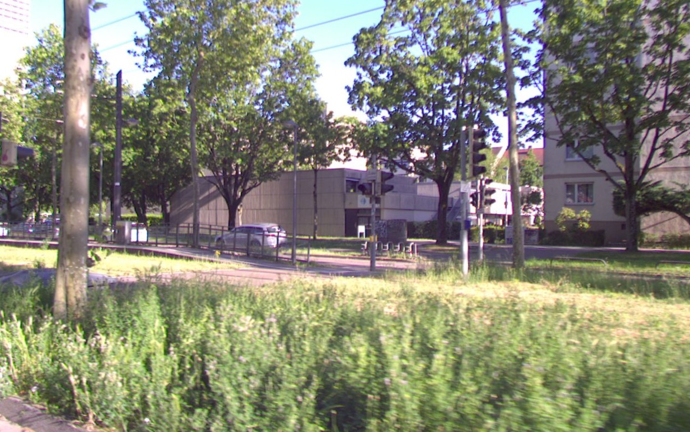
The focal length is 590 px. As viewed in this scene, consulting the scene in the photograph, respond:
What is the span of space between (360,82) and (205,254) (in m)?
17.0

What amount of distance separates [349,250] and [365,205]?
48.7ft

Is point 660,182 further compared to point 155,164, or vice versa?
point 155,164

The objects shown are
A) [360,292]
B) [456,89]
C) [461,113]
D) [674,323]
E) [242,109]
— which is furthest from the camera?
[242,109]

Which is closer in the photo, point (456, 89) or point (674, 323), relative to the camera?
point (674, 323)

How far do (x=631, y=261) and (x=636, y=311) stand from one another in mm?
15597

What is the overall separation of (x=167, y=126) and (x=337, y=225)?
15720 mm

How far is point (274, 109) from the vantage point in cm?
4343

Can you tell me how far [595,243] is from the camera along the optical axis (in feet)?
109

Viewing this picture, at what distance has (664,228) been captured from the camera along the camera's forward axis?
112ft

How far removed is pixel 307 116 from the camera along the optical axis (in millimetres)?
37800

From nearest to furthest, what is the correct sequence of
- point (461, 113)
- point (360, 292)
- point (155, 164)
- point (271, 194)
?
point (360, 292)
point (461, 113)
point (155, 164)
point (271, 194)

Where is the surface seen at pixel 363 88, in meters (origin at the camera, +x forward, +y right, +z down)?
(29.98, 0.93, -6.34)

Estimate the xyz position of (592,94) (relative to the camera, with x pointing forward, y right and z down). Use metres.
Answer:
(25.37, 10.29, -4.96)

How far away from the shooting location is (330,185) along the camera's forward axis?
4915 centimetres

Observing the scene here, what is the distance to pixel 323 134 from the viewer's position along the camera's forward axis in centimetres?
3722

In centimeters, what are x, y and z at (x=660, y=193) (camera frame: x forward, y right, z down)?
(3070, 1565, -113)

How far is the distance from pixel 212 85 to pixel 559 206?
951 inches

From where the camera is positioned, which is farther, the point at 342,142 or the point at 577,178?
the point at 577,178

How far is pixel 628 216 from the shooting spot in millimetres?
33377

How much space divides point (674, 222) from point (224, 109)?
28131 millimetres

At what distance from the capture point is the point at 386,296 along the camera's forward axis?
10311 mm

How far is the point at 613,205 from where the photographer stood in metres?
37.2
